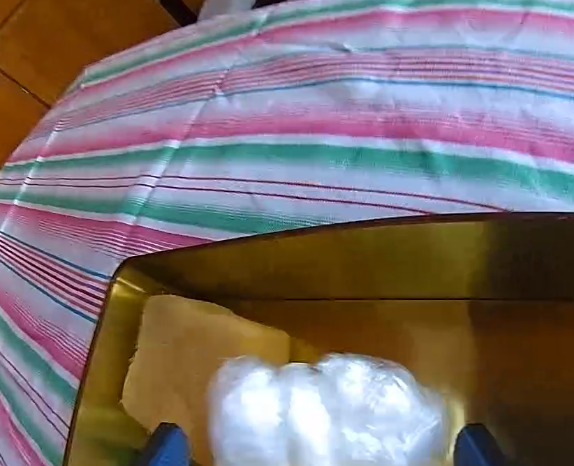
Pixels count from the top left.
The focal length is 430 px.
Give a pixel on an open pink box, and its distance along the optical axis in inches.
The camera can't see the open pink box from here.
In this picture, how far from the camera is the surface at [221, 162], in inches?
Roughly 10.2 inches.
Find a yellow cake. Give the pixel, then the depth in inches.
[197, 353], 5.8 inches
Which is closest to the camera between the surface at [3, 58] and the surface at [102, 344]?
The surface at [102, 344] is closer to the camera.
